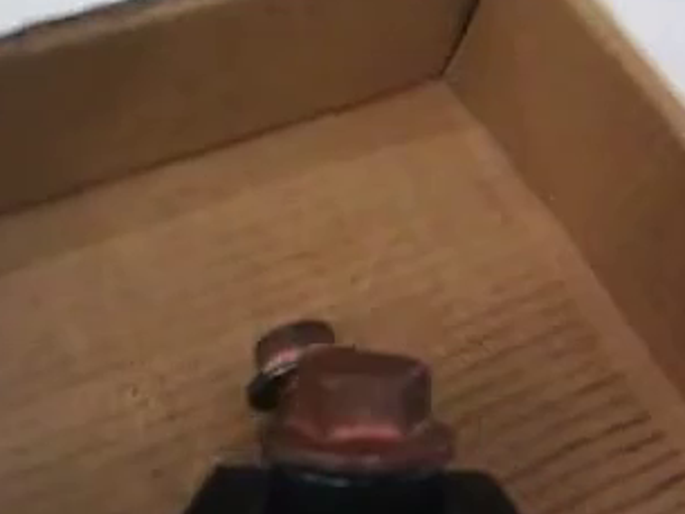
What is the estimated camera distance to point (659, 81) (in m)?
0.193

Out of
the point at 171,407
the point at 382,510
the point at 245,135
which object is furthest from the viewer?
the point at 245,135

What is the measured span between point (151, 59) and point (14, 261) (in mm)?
44

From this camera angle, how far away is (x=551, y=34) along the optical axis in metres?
0.206

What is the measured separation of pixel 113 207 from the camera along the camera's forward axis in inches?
8.18

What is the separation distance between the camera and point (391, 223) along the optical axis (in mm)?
215

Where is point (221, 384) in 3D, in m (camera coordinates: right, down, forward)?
(-0.021, 0.022, 0.192)

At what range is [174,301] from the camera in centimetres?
19.9

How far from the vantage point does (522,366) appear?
0.203 m

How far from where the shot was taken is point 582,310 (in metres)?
0.211

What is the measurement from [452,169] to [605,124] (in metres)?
0.035

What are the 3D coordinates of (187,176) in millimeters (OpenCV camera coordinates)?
(-30, -16, 214)

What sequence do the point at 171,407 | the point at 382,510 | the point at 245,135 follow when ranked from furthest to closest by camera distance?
the point at 245,135
the point at 171,407
the point at 382,510

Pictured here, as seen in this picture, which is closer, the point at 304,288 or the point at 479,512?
the point at 479,512

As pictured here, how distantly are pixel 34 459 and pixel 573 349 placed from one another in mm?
98

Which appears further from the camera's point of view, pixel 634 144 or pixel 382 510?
pixel 634 144

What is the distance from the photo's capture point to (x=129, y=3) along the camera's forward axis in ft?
0.616

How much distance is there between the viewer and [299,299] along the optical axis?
0.204m

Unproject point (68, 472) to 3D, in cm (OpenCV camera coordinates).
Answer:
(-4.5, 3.5, 18.0)

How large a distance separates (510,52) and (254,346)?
0.076 meters

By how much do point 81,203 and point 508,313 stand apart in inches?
3.25
